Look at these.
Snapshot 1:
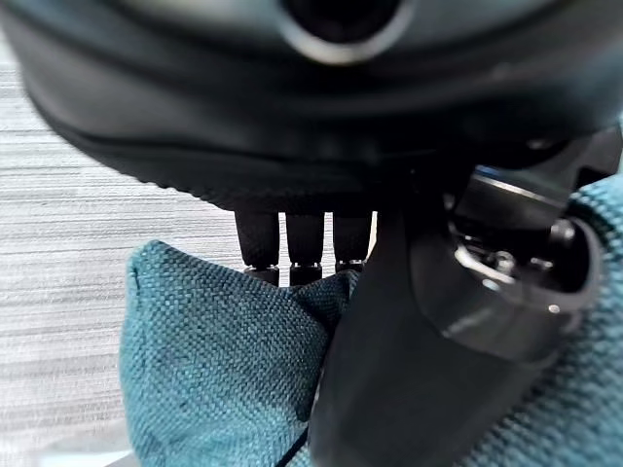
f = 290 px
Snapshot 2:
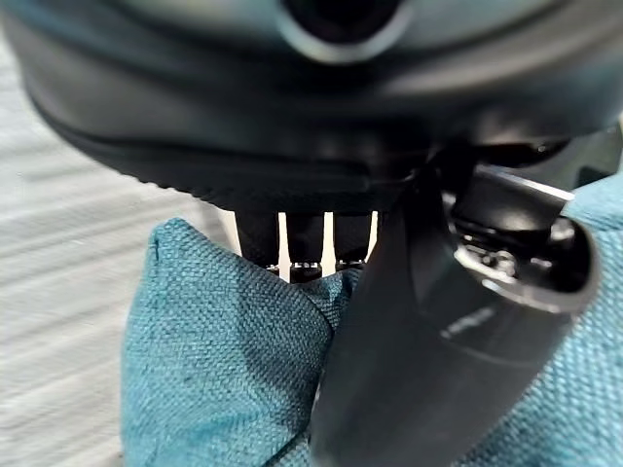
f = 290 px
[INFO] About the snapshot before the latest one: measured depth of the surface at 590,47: 4.4 cm
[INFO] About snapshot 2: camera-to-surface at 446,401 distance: 6.1 cm
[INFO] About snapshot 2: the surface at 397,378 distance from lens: 6.4 cm
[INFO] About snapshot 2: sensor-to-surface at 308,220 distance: 11.9 cm
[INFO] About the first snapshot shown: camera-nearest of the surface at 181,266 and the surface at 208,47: The surface at 208,47
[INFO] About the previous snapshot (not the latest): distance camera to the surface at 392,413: 6.5 cm
